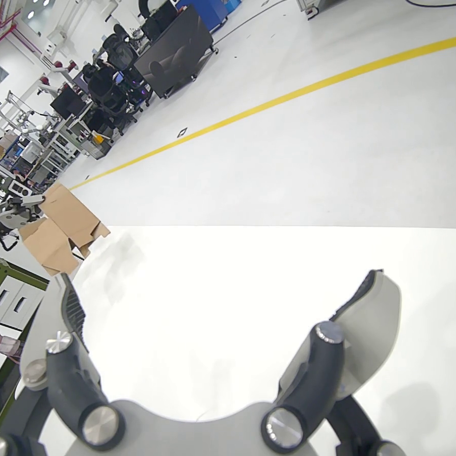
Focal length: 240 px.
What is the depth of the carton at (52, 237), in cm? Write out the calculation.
Physical size ≈ 16.2 cm
Edges: (34, 257), (84, 205)
Size in the image = √((84 − 34)² + (257 − 205)²) = 72 px
Depth = focal length × physical size / size in the image = 240 × 16.2 / 72 = 54.0 cm
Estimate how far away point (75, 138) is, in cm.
388.1
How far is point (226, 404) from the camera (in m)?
0.301
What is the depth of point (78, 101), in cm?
365.1
